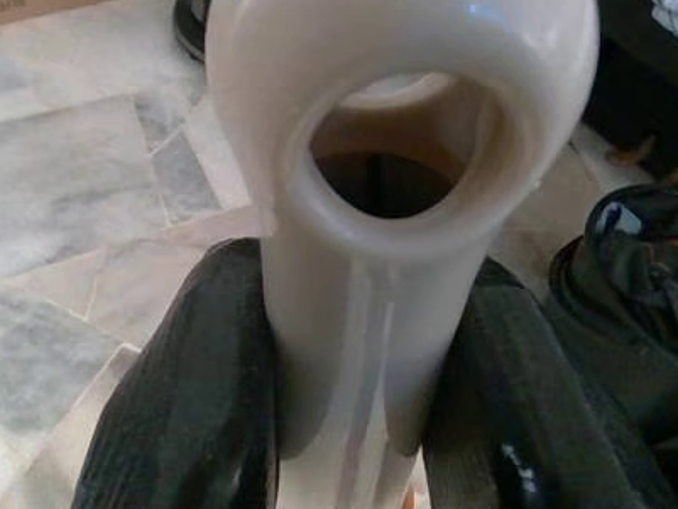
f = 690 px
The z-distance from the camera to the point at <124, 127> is 1115 millimeters.
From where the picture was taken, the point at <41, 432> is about 817 millimeters away.
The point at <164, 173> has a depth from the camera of 1079 millimeters.
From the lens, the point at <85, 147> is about 1071 millimeters away.
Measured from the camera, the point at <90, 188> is 1029 millimeters away.
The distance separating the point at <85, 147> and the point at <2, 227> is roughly 190 millimeters.
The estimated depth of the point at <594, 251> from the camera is 838 millimeters.
